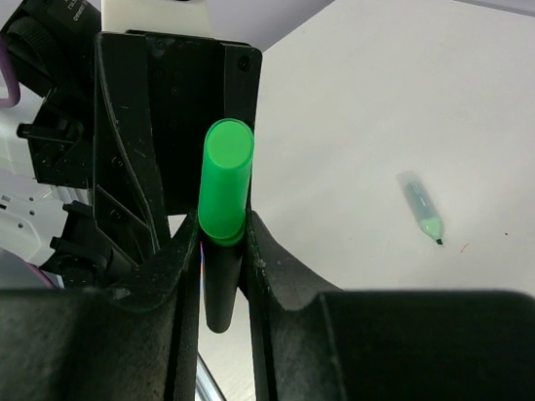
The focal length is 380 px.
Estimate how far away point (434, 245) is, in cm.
42.6
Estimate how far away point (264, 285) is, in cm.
8.1
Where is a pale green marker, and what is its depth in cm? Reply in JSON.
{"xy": [430, 222], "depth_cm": 43.5}
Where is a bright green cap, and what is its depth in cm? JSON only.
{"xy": [228, 142], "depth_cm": 11.1}
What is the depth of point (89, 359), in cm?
3.3
